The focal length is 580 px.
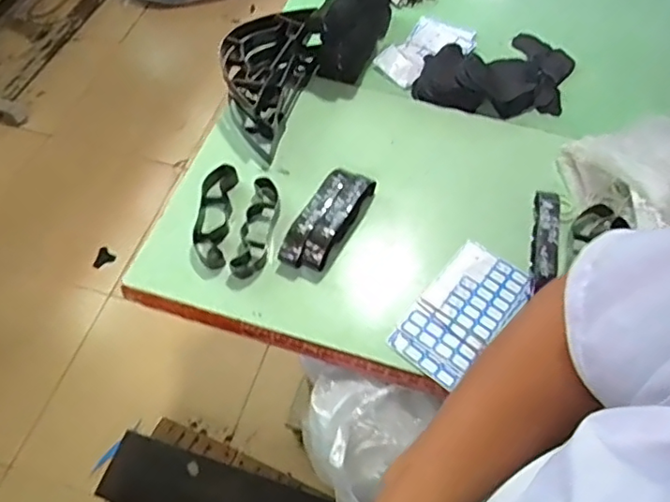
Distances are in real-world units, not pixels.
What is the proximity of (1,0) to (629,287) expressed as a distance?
2.59 metres

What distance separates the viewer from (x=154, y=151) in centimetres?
199.3

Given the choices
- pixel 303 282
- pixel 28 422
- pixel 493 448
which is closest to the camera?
pixel 493 448

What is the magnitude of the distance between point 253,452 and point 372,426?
79.3 cm

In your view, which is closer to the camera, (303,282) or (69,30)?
(303,282)

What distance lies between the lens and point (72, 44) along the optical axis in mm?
2198

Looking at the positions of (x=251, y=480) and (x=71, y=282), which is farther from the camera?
(x=71, y=282)

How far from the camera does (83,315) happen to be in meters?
1.70

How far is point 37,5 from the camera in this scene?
237.3 cm

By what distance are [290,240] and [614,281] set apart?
1.990ft

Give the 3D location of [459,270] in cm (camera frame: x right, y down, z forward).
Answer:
(19.6, 3.0, 91.2)

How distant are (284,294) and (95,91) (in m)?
1.58

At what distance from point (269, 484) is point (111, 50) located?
1679mm

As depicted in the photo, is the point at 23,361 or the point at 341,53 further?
the point at 23,361

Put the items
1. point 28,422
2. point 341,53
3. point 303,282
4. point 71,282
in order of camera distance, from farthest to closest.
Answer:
1. point 71,282
2. point 28,422
3. point 341,53
4. point 303,282

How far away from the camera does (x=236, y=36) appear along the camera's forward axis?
1048 millimetres

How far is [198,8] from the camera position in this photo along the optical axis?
2.24 m

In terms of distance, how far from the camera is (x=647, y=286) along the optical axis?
0.990 ft

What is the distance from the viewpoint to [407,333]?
857 mm

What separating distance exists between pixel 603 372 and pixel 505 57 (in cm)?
98.4

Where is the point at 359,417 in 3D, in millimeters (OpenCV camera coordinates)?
(35, 237, 834)

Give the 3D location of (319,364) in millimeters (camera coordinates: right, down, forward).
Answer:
(-23, 171, 880)

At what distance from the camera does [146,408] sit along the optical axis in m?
1.61
